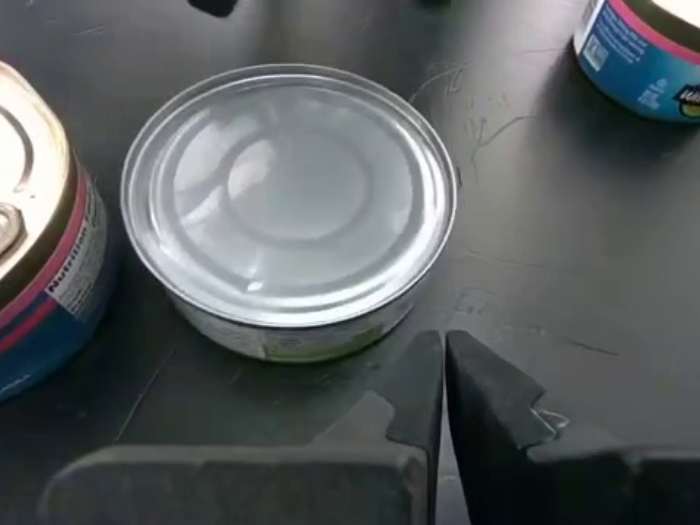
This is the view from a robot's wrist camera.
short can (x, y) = (x=289, y=204)
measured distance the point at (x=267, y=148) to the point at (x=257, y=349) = 2.0 inches
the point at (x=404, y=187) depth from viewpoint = 4.9 inches
